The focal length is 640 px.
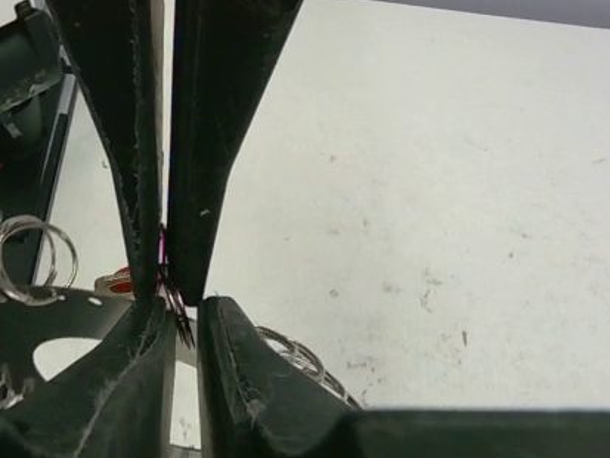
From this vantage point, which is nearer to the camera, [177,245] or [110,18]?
[110,18]

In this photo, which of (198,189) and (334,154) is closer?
(198,189)

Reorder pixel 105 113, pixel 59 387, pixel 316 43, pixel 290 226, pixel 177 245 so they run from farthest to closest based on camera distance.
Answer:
1. pixel 316 43
2. pixel 290 226
3. pixel 177 245
4. pixel 105 113
5. pixel 59 387

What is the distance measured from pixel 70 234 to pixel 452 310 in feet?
1.053

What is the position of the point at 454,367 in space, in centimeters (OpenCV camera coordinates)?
(11.4, 10.8, 52.8)

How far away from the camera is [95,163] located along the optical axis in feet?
1.789

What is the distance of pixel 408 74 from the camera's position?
687mm

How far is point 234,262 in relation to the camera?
52.9 centimetres

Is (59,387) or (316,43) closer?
(59,387)

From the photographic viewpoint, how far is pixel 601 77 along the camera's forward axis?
0.747 meters

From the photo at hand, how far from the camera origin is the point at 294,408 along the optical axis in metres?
0.082

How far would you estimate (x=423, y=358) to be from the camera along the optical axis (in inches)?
20.69

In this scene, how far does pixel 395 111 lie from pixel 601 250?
22.4 centimetres

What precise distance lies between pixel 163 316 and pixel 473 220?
20.06 inches

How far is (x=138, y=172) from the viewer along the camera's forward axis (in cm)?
12.0

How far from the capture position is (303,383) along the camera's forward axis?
0.304 ft

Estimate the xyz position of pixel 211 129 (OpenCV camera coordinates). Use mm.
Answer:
(-17, -18, 116)

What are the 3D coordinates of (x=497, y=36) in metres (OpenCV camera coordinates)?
(0.207, -0.212, 0.747)

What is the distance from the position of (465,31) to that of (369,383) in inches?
16.86

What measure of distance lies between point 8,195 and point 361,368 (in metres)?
0.317

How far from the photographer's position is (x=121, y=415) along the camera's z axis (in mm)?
78

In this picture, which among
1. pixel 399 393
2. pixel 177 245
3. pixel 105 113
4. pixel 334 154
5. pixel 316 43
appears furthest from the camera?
pixel 316 43

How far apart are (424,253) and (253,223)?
15.0cm
